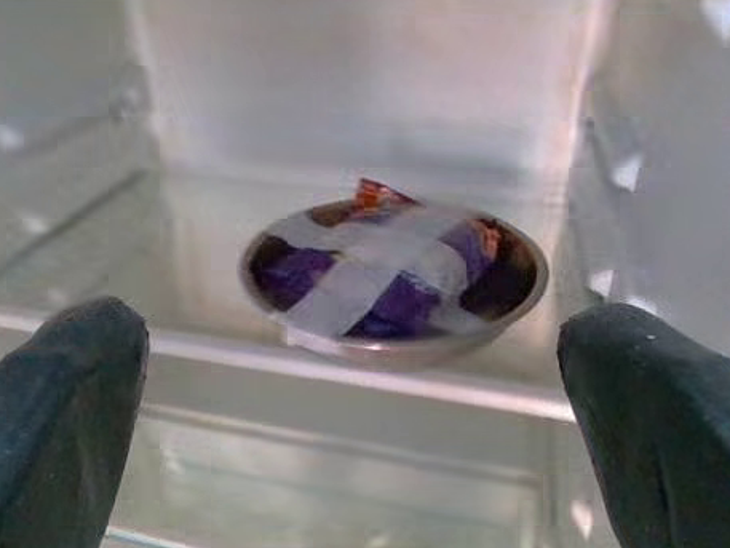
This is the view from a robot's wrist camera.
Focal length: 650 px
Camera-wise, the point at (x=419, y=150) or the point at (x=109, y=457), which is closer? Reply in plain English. Looks like the point at (x=109, y=457).
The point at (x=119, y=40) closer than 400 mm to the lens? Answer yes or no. No.
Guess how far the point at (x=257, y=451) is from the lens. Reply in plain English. Depth: 549 mm.
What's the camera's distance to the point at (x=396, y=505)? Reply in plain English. Maybe 529 mm.
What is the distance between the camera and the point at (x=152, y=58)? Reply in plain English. Approximately 507 mm.
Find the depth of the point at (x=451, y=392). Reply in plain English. The depth is 298 mm.
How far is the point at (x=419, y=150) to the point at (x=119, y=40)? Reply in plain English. My estimate is 256 mm.
